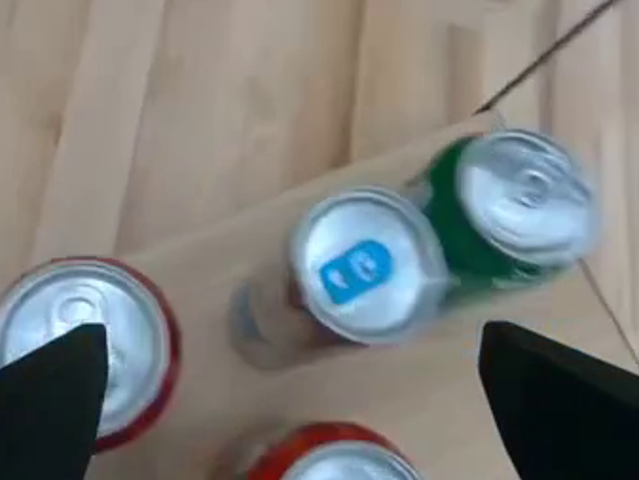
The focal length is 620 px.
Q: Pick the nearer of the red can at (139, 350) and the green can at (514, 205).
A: the red can
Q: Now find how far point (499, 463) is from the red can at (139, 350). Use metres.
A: about 0.241 meters
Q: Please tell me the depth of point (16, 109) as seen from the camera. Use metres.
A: about 0.345 meters
